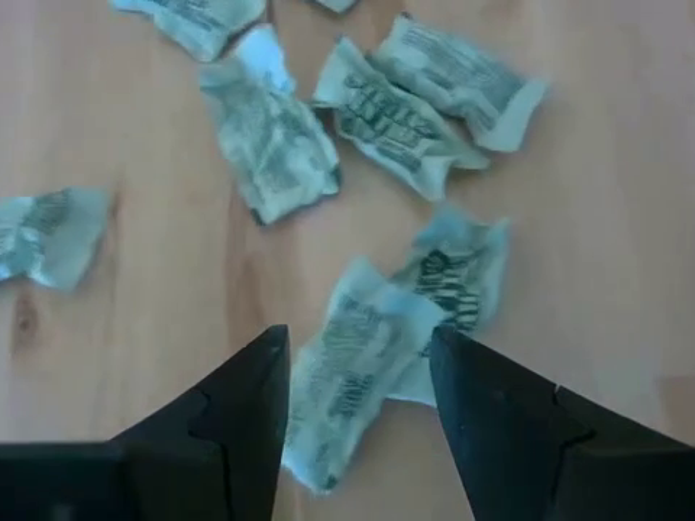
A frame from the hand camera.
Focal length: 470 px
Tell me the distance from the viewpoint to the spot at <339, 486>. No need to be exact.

12 cm

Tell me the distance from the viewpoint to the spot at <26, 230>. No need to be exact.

13 cm

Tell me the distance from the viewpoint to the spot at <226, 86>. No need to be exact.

15 cm

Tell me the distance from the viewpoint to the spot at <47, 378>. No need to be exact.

13 cm

